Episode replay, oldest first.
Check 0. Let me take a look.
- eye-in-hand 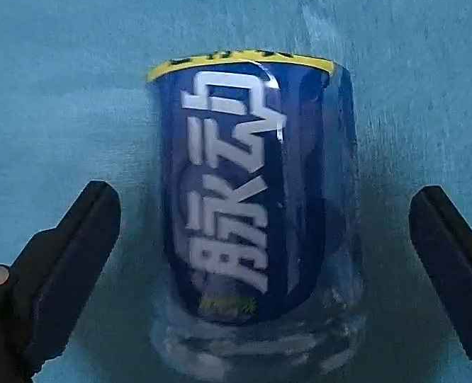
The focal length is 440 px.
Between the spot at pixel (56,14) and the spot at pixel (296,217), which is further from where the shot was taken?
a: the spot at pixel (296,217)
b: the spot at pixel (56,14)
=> b
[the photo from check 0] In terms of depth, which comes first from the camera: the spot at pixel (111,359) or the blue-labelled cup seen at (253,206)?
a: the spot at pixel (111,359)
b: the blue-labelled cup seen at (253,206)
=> b
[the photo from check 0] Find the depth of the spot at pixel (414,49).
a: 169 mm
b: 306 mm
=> a
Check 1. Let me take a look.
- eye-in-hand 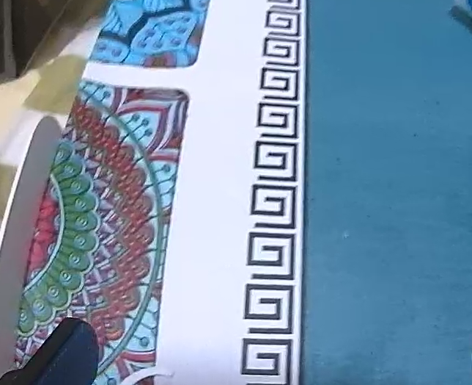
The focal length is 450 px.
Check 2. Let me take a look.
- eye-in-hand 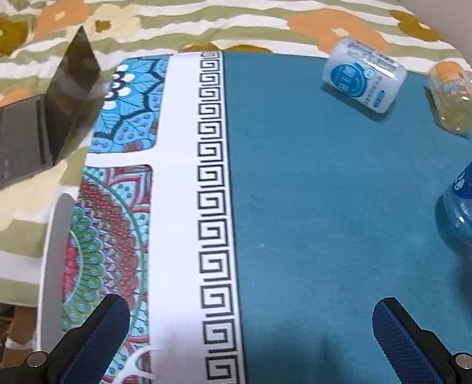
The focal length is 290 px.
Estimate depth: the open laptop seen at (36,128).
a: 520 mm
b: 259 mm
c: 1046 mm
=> a
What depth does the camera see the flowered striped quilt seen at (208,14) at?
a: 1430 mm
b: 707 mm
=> b
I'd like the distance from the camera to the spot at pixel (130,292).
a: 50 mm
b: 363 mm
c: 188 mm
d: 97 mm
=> c
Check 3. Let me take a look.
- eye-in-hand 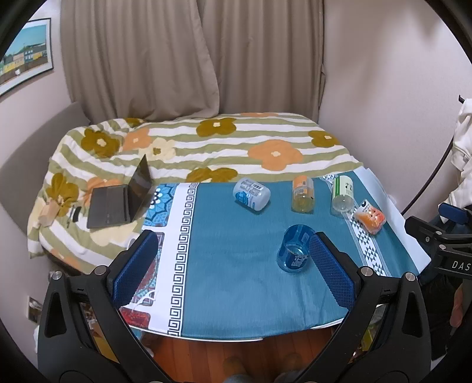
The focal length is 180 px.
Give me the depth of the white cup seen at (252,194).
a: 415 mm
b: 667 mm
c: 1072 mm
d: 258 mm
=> a
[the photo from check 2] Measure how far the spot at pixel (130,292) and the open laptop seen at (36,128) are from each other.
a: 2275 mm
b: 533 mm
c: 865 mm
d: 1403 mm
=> b
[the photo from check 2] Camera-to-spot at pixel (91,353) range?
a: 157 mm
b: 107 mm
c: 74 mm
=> c
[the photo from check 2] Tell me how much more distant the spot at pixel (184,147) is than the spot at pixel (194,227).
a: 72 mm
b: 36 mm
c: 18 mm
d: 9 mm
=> b
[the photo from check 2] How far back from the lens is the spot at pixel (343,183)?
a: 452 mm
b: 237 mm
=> b
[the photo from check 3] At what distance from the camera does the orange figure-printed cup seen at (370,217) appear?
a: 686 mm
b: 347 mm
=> b
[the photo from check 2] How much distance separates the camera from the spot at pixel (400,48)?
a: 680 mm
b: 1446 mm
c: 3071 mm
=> a
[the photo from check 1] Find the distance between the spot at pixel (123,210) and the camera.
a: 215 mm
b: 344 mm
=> a
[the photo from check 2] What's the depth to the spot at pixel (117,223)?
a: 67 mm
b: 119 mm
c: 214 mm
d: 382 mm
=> c
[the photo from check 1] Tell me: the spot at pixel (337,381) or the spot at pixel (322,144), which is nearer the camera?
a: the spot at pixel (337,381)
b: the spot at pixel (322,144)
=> a
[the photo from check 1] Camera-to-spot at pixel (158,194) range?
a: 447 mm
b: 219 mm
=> b
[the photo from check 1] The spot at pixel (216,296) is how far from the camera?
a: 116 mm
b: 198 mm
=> b
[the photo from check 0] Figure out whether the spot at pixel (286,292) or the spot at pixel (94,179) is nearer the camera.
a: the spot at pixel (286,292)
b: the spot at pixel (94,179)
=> a
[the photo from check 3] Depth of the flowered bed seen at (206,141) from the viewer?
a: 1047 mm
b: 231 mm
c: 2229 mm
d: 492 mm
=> a
